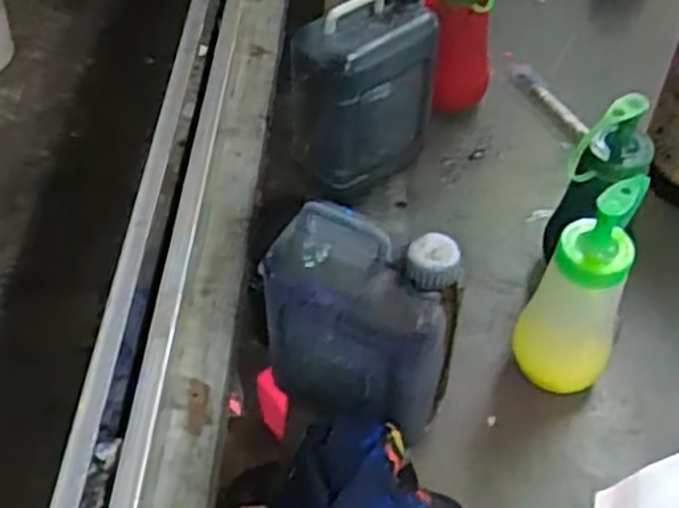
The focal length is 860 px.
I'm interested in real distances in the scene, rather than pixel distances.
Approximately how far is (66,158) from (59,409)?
58.2 centimetres

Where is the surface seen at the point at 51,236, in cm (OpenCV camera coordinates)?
(-55.5, -3.3, 166.7)

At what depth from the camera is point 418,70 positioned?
0.619 meters

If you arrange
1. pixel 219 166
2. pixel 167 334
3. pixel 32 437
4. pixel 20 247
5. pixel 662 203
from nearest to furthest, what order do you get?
pixel 167 334 < pixel 662 203 < pixel 219 166 < pixel 32 437 < pixel 20 247

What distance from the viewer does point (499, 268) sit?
2.102 ft

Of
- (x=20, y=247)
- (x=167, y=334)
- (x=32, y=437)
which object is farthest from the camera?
(x=20, y=247)

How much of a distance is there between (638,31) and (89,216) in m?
1.168

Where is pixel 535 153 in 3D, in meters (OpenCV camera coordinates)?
(0.165, -0.085, 0.718)

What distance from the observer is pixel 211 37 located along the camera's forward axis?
0.810 meters

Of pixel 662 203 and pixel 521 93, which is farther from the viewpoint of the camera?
pixel 521 93

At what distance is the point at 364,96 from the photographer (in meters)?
0.610

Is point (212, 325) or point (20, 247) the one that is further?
point (20, 247)

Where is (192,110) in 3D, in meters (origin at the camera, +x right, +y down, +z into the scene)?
(-0.127, -0.125, 0.750)

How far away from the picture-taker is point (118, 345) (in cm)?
61.3

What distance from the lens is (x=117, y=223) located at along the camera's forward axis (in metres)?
1.688

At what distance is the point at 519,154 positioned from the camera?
722 mm

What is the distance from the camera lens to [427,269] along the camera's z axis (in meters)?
0.435

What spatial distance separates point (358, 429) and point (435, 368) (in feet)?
0.192

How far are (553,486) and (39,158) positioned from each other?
58.84 inches

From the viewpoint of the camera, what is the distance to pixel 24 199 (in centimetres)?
170.1

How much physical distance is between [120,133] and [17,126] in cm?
21.5

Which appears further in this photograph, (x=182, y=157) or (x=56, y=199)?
(x=56, y=199)

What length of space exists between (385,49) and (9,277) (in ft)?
3.956
